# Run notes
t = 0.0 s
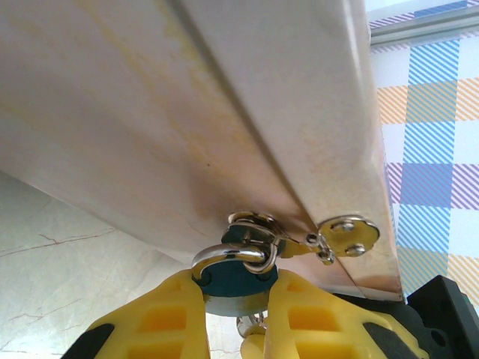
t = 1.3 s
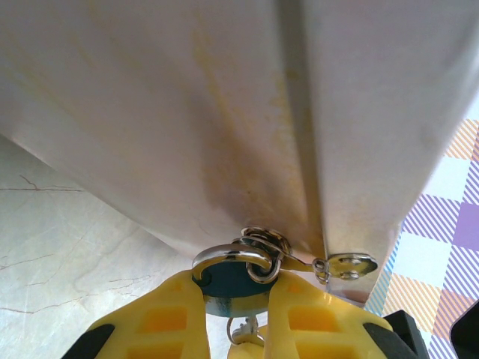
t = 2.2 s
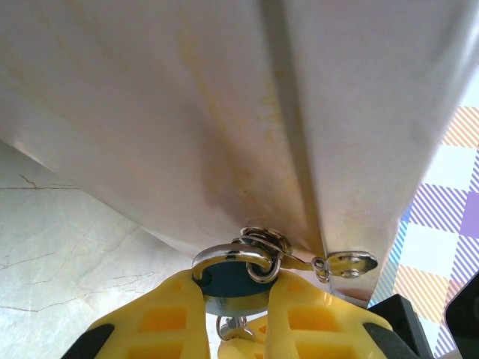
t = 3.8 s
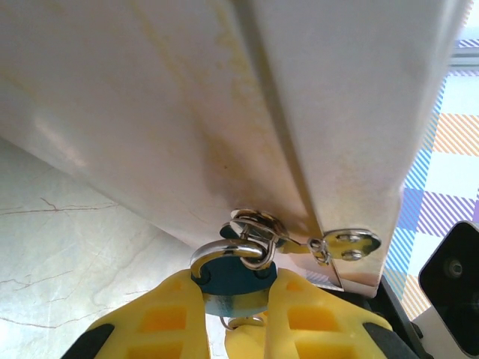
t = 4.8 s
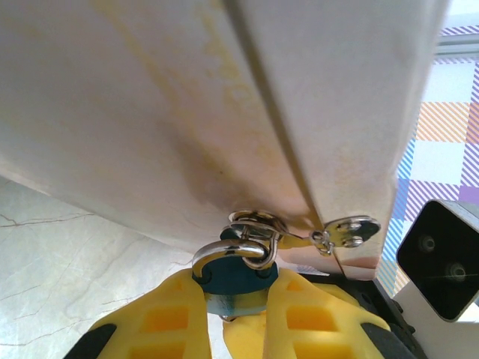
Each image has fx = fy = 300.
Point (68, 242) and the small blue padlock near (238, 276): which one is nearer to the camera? Comparing point (68, 242) with the small blue padlock near (238, 276), the nearer to the camera is the small blue padlock near (238, 276).
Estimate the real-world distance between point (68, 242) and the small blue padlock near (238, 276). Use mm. The segment joining point (68, 242) and the small blue padlock near (238, 276) has a length of 86 millimeters.
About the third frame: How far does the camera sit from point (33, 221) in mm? The distance between the lens and point (33, 221) is 106 millimeters.
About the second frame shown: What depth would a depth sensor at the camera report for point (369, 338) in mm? Point (369, 338) has a depth from the camera of 57 millimeters.
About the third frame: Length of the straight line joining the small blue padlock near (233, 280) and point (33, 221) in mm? A straight line from the small blue padlock near (233, 280) to point (33, 221) would be 79 millimeters long.
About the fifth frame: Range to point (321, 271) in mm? The estimated depth of point (321, 271) from the camera is 150 millimeters.
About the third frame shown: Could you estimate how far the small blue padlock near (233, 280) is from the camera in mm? Along the camera's viewing axis, the small blue padlock near (233, 280) is 84 millimeters out.
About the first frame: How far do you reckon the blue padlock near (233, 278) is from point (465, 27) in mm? The 3D distance between the blue padlock near (233, 278) and point (465, 27) comes to 768 millimeters.
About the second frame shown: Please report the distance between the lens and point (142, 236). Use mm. Relative to the camera, point (142, 236) sits at a depth of 161 millimeters.
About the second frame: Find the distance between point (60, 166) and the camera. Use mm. From the lens, point (60, 166) is about 91 millimeters away.
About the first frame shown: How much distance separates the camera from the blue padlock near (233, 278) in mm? The depth of the blue padlock near (233, 278) is 82 millimeters.
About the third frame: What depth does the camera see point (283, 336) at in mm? Measured from the camera, point (283, 336) is 58 millimeters away.
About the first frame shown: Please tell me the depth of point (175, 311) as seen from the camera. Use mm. The image puts point (175, 311) at a depth of 70 millimeters.
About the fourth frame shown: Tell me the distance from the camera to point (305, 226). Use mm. From where the picture was taken, point (305, 226) is about 77 millimeters away.
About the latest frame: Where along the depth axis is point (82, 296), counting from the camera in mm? Looking through the camera, point (82, 296) is about 137 millimeters away.
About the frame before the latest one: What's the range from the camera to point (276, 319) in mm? The camera sees point (276, 319) at a depth of 65 millimeters.
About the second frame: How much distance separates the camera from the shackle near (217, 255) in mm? From the look of it, the shackle near (217, 255) is 76 millimeters from the camera.
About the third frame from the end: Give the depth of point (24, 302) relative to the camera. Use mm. Point (24, 302) sits 110 millimeters from the camera.
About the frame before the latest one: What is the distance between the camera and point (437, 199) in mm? From the look of it, point (437, 199) is 609 millimeters from the camera.
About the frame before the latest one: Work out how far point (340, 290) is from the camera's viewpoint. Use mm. The image puts point (340, 290) at a depth of 147 millimeters.
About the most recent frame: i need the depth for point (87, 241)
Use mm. Relative to the camera, point (87, 241) sits at a depth of 136 millimeters.
